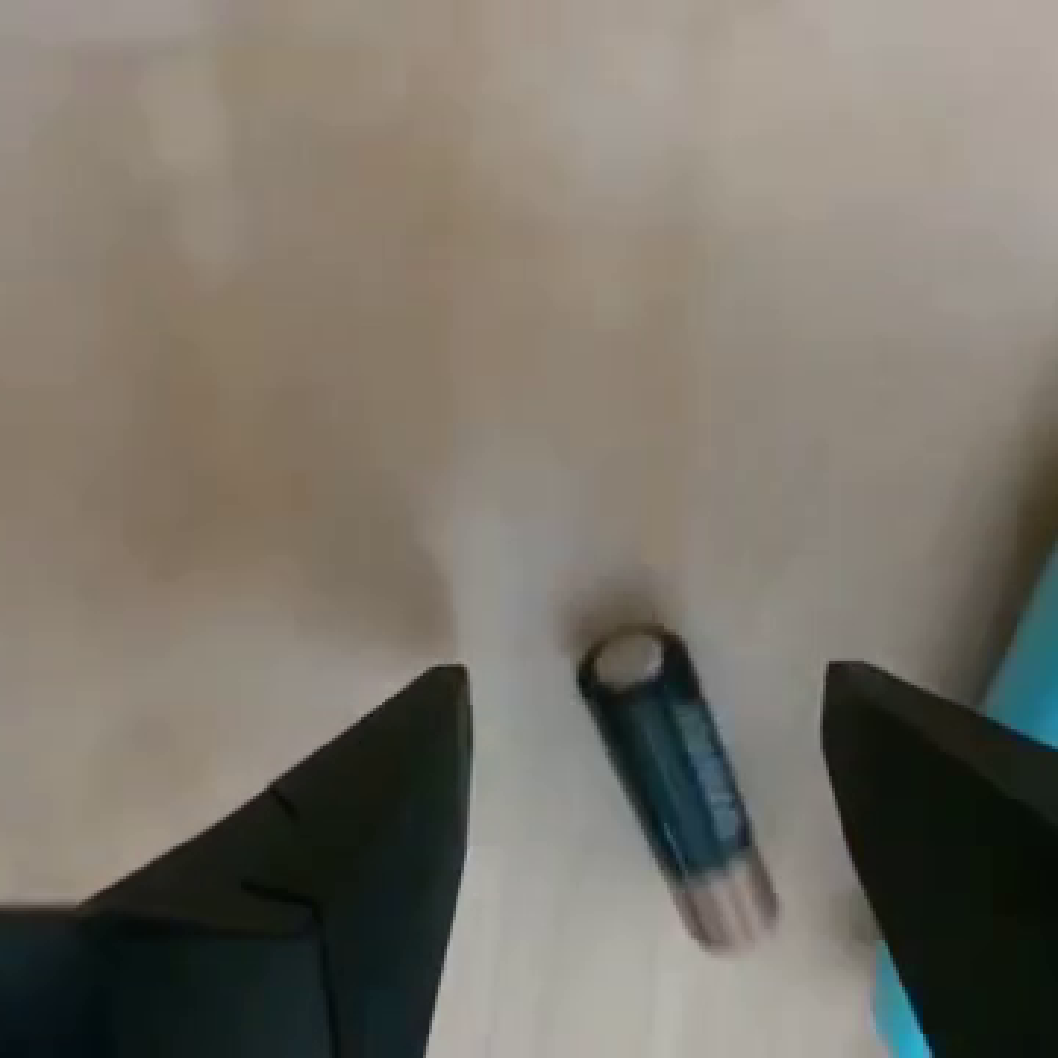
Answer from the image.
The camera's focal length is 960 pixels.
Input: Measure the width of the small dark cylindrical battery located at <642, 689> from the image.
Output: 12 mm
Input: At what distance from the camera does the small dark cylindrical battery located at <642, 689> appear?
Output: 107 mm
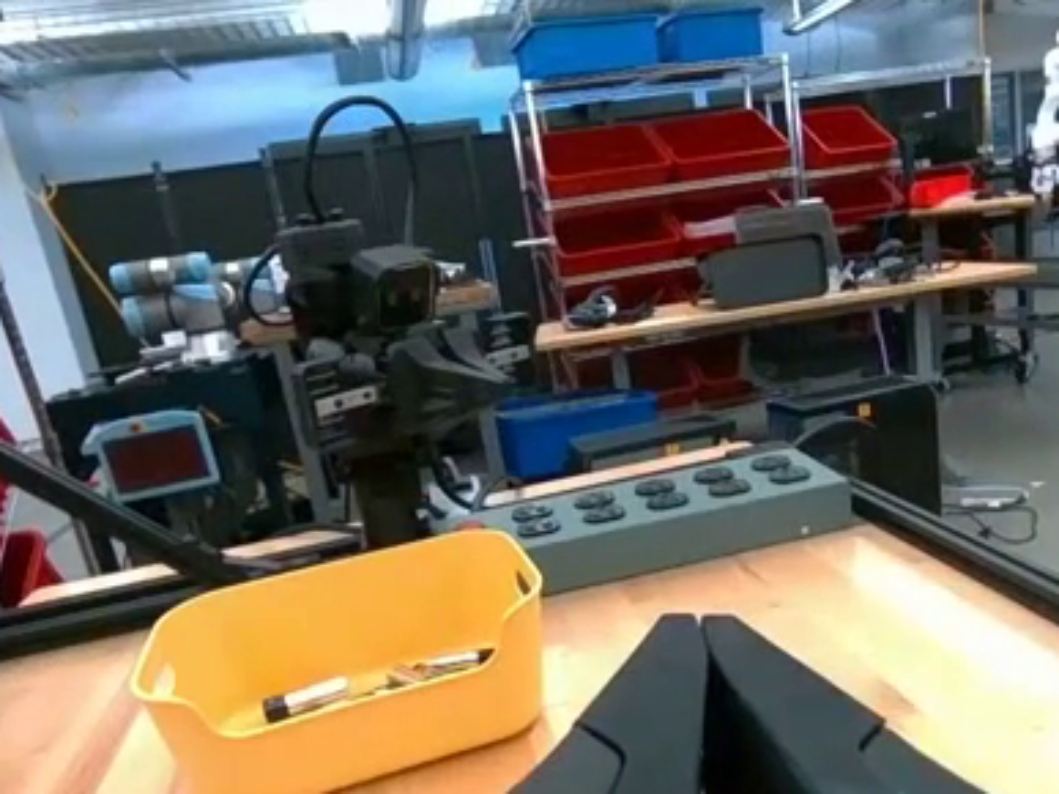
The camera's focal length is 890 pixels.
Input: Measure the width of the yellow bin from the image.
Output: 188 mm
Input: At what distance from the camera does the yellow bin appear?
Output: 554 mm
